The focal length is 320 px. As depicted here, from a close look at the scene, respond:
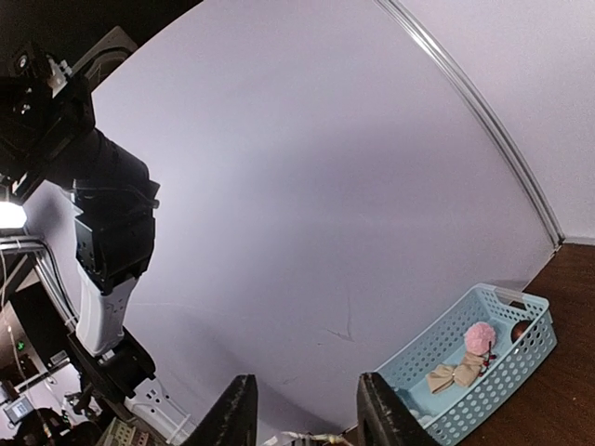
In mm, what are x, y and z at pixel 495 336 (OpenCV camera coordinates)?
(353, 210, 473)

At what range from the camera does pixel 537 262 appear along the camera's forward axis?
1.933 feet

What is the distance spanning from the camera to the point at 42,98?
0.156 m

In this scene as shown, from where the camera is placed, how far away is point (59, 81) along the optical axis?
198 millimetres

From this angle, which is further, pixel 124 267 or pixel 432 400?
pixel 432 400

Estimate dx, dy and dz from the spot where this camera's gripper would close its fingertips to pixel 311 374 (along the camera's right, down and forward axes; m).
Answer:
(0.018, 0.257, 0.496)

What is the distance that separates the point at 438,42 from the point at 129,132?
689 millimetres

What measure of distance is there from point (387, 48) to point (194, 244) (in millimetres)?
565

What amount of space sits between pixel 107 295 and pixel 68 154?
17.0 cm

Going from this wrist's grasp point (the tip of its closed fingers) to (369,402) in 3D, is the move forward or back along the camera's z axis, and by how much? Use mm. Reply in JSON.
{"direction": "back", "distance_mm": 20}

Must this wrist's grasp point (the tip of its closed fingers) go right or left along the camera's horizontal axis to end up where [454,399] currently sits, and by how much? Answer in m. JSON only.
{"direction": "right", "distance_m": 0.246}

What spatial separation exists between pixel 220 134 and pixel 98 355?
44.5 centimetres

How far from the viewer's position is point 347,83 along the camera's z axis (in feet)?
1.915

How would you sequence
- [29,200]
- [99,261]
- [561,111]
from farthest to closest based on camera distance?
1. [29,200]
2. [561,111]
3. [99,261]

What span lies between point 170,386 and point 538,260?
881 millimetres

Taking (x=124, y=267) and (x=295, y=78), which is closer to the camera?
(x=124, y=267)

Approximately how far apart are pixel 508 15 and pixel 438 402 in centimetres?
65.6

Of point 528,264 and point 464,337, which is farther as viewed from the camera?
point 528,264

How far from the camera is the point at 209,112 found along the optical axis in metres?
0.580

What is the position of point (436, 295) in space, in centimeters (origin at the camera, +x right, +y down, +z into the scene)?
(27.2, 15.1, 58.9)

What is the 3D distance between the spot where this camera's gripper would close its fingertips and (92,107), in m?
0.221

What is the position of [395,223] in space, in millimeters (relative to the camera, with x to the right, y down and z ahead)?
(179, 4, 588)

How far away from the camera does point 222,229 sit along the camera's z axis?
58.4 cm

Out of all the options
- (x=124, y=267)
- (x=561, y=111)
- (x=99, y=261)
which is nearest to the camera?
(x=99, y=261)

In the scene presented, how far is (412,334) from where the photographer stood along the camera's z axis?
0.589 meters

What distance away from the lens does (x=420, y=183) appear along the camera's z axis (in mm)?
588

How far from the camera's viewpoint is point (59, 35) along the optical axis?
1357mm
